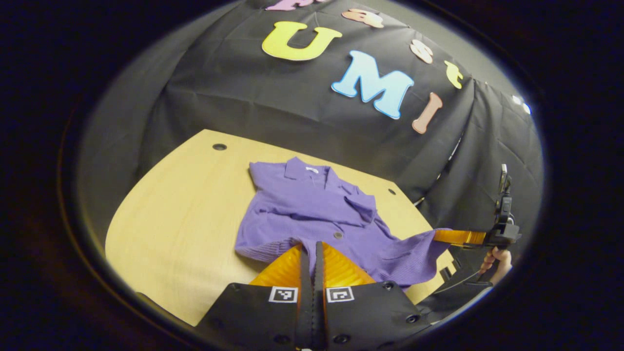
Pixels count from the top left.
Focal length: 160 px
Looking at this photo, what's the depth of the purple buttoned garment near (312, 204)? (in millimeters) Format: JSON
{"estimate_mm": 426}

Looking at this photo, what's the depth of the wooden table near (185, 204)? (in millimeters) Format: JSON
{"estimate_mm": 271}

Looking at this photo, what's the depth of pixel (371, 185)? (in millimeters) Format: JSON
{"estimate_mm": 758}

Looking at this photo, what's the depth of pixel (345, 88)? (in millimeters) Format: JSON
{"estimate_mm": 602}

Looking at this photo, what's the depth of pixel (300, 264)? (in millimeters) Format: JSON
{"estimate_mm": 101}

